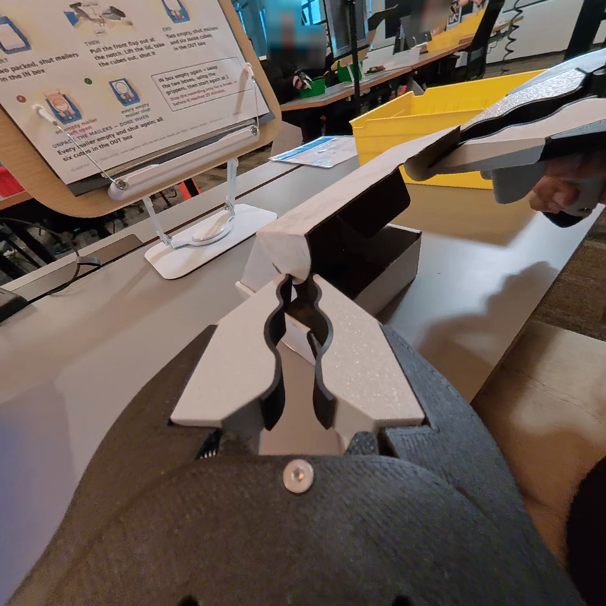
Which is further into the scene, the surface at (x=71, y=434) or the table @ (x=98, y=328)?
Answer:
table @ (x=98, y=328)
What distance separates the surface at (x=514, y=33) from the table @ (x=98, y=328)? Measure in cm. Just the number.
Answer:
751.7
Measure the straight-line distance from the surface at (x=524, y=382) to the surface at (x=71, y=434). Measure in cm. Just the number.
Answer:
43.0
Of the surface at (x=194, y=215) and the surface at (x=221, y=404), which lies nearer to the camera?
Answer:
surface at (x=221, y=404)
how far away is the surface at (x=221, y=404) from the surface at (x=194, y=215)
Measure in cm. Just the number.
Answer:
60.8
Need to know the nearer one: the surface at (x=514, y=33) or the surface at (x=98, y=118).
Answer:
surface at (x=98, y=118)
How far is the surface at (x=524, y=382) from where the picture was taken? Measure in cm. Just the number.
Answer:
25.2
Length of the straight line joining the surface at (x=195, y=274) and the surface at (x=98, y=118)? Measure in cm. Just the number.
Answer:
20.2
